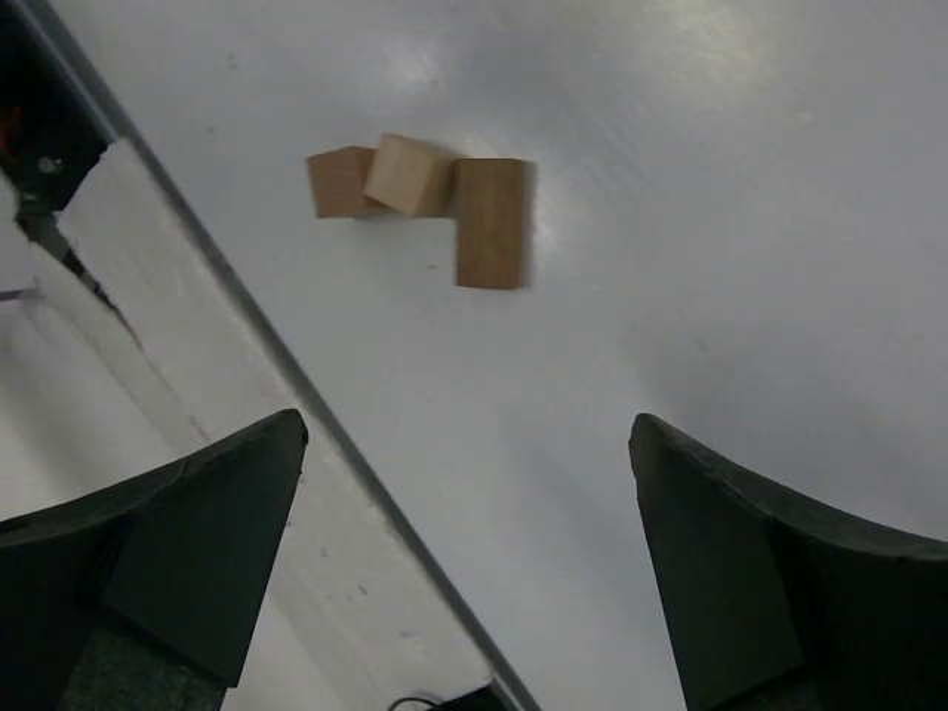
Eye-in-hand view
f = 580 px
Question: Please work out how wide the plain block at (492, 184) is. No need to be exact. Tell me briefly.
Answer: Best guess: 31 mm.

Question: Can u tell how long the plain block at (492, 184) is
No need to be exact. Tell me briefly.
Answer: Approximately 58 mm.

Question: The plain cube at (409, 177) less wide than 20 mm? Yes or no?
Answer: no

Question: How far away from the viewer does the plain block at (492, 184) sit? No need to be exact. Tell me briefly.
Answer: It's about 264 mm away.

